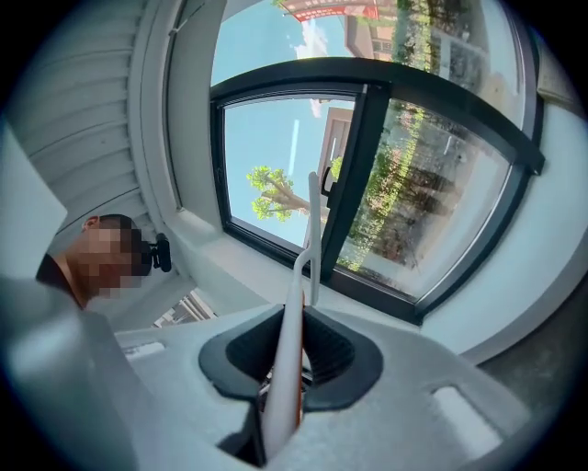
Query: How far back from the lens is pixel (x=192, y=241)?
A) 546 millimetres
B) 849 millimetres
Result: B
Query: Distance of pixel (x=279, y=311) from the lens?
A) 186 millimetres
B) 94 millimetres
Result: B
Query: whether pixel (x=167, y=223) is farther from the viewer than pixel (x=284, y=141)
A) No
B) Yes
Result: B
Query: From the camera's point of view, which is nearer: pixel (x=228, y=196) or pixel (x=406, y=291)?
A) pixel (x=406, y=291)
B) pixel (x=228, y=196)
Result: A
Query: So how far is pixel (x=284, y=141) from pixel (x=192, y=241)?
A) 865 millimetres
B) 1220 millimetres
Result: A
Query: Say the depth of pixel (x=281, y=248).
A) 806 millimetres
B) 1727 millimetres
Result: A
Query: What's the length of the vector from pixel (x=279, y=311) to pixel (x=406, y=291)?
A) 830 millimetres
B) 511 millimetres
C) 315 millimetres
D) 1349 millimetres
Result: A
